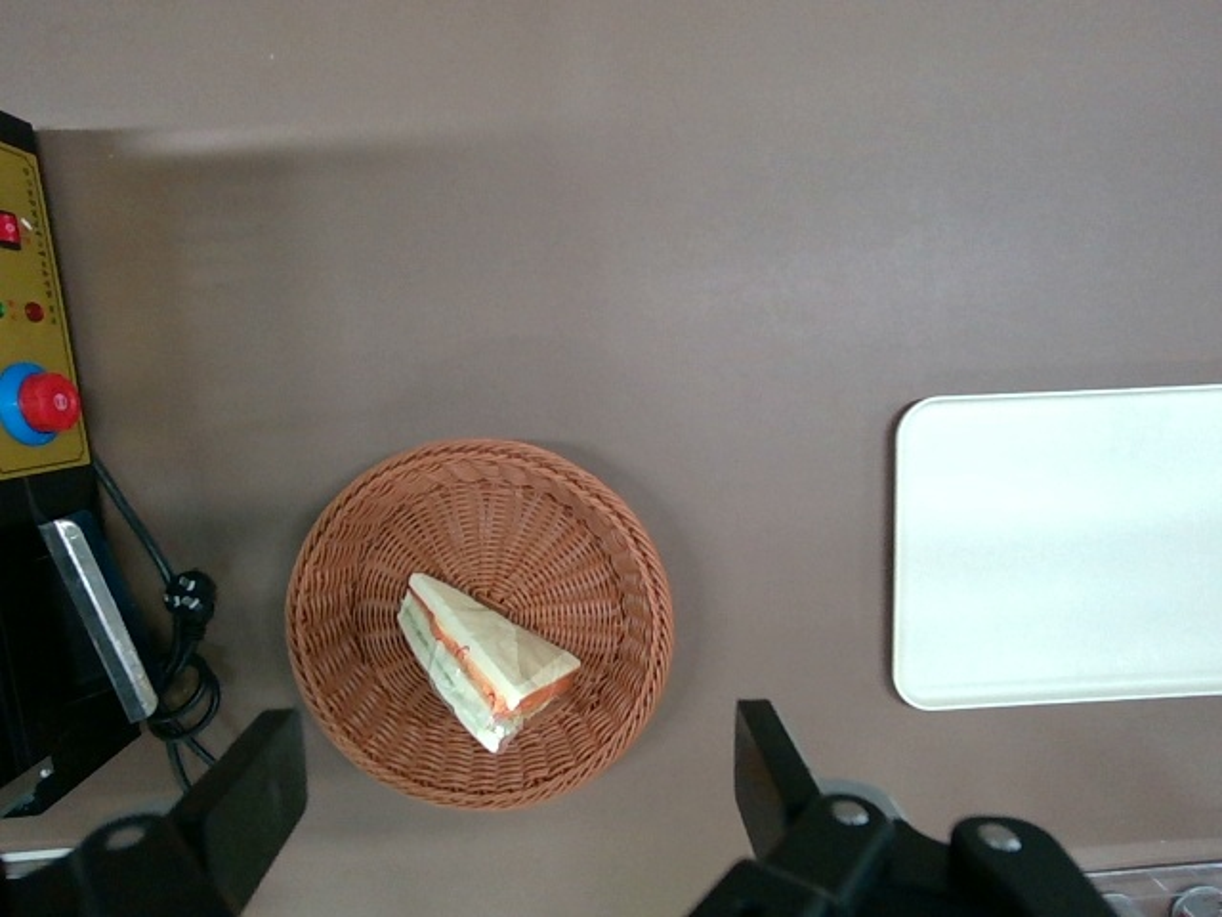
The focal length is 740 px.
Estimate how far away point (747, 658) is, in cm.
62.6
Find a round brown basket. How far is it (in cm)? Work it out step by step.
Location: (493, 516)
Opposite edges: (287, 623), (671, 623)
Size in the image = 671 - 287 = 384 px
Real size ~ 29.4 cm
Depth = focal length * real size / size in the image = 740 * 29.4 / 384 = 56.7 cm
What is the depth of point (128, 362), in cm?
58.6
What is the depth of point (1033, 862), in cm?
9.3
